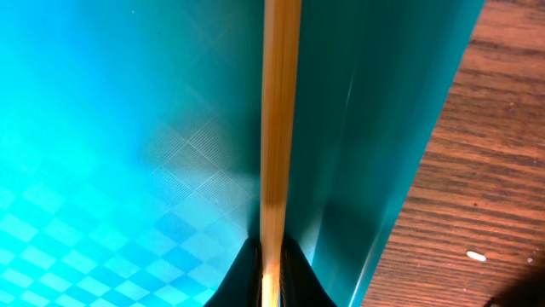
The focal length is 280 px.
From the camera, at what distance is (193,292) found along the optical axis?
0.115m

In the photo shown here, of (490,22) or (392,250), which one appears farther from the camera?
(392,250)

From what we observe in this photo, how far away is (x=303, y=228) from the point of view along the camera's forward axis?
0.090m

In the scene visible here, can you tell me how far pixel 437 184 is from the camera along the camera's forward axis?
7.9cm

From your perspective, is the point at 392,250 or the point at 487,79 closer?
the point at 487,79

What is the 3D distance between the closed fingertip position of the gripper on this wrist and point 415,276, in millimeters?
56

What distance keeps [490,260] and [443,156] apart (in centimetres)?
5.0

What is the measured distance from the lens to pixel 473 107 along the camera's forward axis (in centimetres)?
6.6

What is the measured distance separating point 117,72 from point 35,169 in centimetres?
4.8

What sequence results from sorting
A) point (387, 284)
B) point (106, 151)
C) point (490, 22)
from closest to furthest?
point (490, 22), point (106, 151), point (387, 284)

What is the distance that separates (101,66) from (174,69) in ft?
0.060

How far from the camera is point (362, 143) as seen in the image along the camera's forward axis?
73mm

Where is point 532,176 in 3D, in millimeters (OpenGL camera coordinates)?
(72, -7, -75)

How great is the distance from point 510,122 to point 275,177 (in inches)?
2.36

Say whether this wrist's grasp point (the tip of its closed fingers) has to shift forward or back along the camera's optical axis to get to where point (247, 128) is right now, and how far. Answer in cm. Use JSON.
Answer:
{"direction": "back", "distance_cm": 2.2}

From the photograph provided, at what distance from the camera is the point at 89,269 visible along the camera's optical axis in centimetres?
11.4

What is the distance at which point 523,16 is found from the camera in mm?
56

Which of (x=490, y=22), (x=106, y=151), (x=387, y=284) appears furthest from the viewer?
(x=387, y=284)

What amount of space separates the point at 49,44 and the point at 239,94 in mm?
46

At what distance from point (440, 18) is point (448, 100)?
0.019 m

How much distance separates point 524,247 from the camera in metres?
0.089

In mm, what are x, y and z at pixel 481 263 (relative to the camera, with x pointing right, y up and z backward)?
(73, -38, -94)

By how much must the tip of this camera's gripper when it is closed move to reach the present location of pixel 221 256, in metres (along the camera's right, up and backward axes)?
(-0.017, -0.003, -0.005)

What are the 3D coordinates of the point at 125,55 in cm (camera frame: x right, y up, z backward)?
(-3.4, 2.3, -6.5)

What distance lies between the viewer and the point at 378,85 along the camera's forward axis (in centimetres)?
6.5

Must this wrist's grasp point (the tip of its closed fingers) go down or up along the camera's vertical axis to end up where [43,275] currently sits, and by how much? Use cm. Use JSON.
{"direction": "down", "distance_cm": 1.9}
